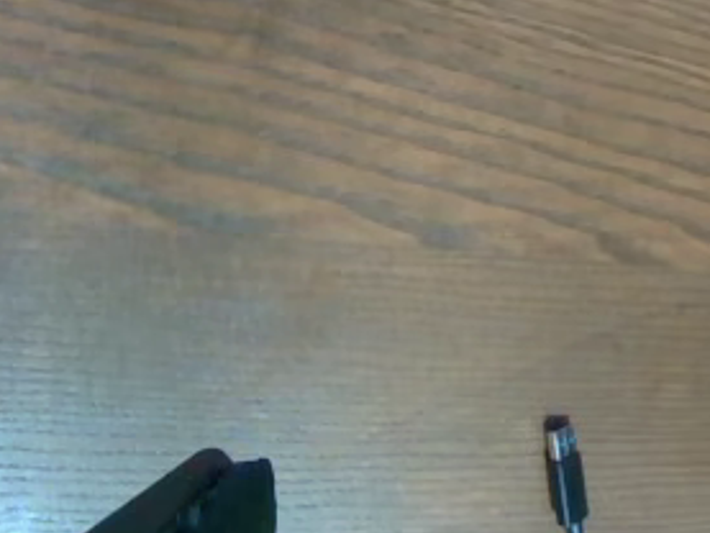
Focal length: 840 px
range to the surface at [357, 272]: 32 centimeters
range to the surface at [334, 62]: 31 centimeters
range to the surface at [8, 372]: 29 centimeters
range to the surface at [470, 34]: 32 centimeters
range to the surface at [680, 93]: 35 centimeters
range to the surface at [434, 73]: 32 centimeters
